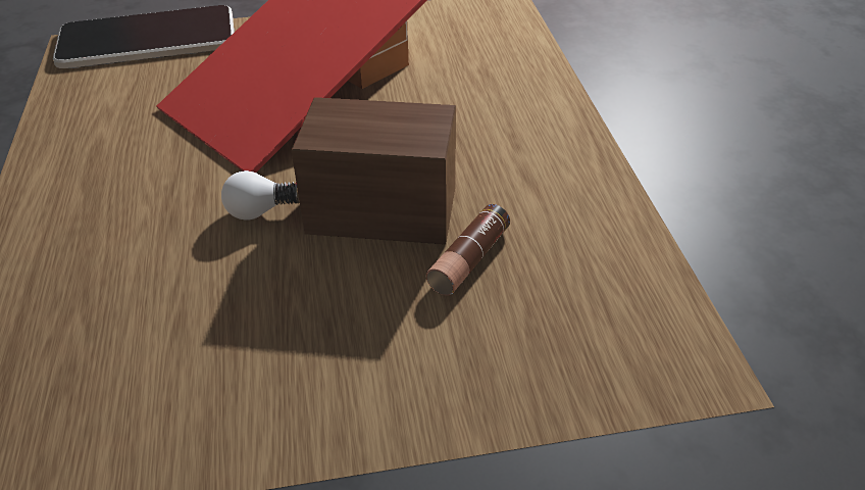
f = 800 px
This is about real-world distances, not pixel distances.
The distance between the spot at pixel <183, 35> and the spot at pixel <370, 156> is 11.8 inches.
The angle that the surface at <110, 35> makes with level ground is 0°.
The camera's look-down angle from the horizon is 43°.
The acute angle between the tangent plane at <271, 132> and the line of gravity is 68°.
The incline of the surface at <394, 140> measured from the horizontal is 0°.
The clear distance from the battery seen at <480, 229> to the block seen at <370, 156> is 0.3 inches.
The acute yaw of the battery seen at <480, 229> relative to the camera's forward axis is 33°.
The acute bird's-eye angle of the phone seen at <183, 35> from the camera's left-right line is 13°.
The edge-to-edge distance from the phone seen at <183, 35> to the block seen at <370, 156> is 7.7 inches.
